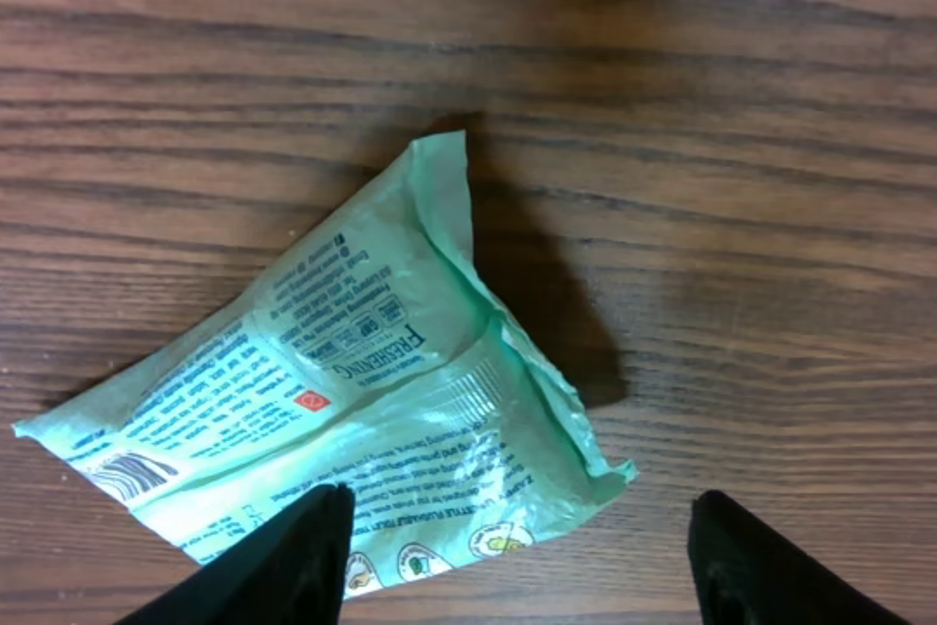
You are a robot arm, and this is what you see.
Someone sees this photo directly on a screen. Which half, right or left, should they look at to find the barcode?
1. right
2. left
2
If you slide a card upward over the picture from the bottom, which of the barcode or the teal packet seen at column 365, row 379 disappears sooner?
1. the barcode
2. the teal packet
1
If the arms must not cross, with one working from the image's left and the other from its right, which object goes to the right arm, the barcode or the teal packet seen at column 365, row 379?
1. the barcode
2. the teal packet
2
